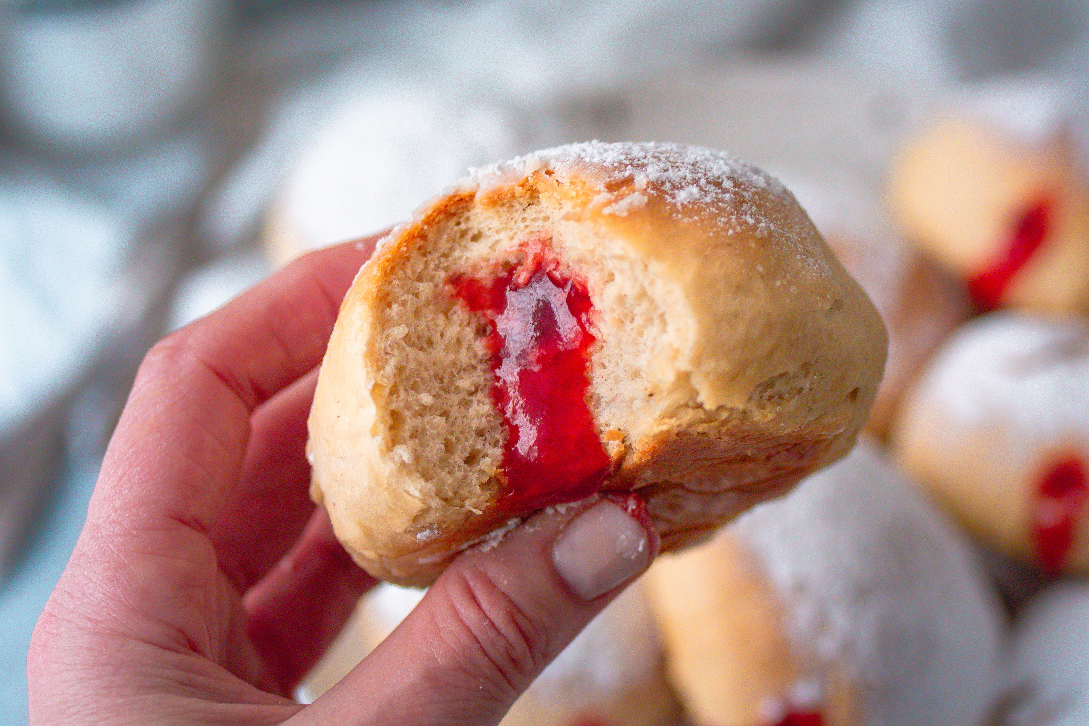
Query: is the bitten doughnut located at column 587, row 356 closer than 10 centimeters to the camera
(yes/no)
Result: No
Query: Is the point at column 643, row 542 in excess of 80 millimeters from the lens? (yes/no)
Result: Yes
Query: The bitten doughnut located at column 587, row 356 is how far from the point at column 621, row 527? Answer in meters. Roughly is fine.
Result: 0.03
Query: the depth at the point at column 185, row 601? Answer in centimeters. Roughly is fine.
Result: 18
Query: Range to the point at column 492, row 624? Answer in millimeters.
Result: 167
